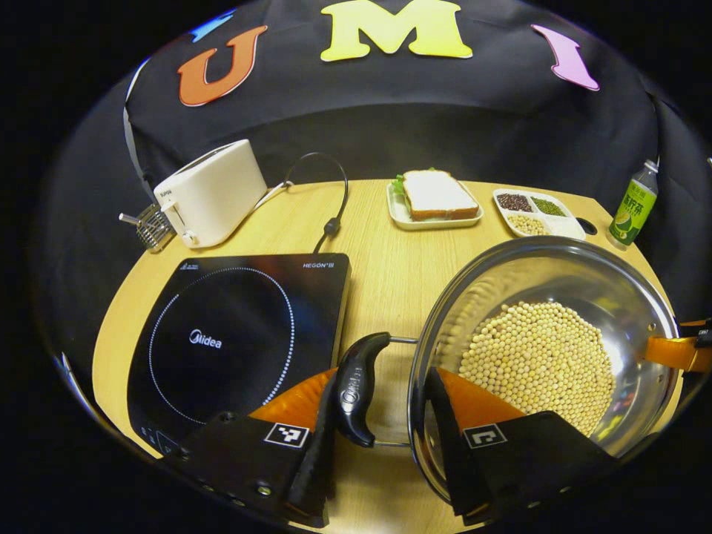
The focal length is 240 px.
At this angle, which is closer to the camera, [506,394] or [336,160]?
[506,394]

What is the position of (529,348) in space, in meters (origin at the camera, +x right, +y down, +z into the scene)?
(0.146, 0.081, 0.152)

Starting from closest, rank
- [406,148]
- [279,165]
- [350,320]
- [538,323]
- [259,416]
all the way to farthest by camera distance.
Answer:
[259,416] → [538,323] → [350,320] → [406,148] → [279,165]

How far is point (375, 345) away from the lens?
0.137 meters

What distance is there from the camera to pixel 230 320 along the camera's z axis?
0.203 metres

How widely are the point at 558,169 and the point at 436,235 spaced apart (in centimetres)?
47.0

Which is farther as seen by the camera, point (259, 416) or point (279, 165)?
point (279, 165)

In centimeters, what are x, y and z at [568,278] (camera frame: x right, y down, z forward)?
(20.5, 1.2, 16.2)

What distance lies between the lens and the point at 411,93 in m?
0.366

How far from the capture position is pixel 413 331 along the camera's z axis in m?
0.220

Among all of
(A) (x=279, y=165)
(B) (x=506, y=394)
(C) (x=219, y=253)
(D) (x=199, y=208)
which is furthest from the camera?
(A) (x=279, y=165)

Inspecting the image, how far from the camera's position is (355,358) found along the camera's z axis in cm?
12.6

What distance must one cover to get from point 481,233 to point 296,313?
0.275 m

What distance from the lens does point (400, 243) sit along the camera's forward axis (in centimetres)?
31.6

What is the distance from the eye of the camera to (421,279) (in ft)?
0.870

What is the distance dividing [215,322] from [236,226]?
25.9cm

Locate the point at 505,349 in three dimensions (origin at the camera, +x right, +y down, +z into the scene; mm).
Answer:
(122, 80, 159)

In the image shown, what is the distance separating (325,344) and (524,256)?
18.3cm

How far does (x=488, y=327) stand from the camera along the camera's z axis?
17.8 centimetres

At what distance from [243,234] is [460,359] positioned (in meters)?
0.397

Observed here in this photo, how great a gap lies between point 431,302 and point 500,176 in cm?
47.6

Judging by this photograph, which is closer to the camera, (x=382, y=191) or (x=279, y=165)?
(x=382, y=191)

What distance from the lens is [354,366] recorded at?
12.1 cm
